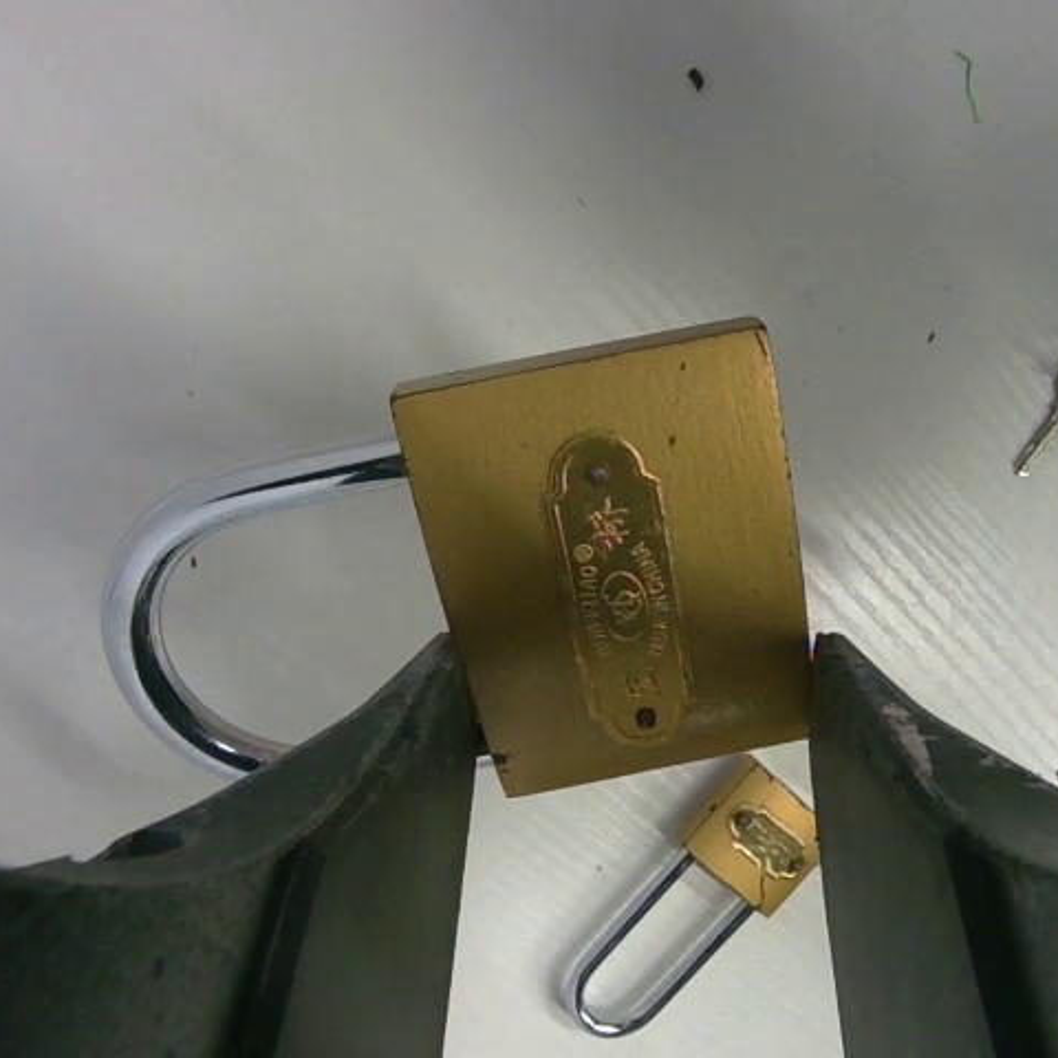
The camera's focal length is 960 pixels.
Operator: open gripper how much for the brass padlock at (594, 457)?
Robot: 49 millimeters.
Operator: What distance is the brass padlock at (594, 457) from the camera at?
Robot: 125 millimeters.
